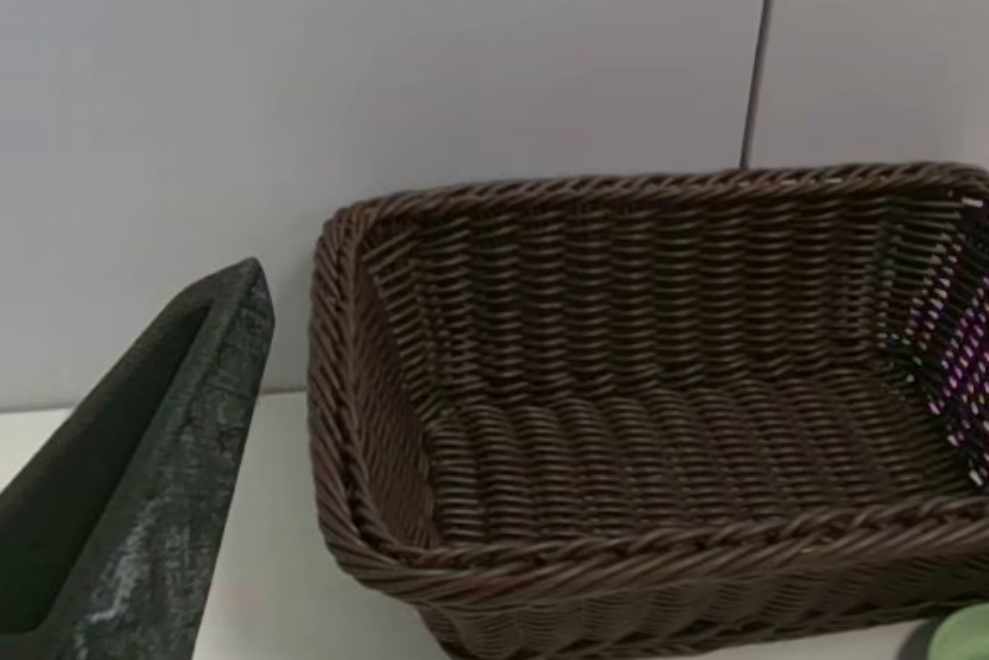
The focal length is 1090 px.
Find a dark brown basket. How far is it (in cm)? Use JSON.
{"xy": [704, 417], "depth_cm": 48.5}
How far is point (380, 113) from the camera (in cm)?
42.7
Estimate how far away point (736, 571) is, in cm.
31.3
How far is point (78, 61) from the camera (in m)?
0.394
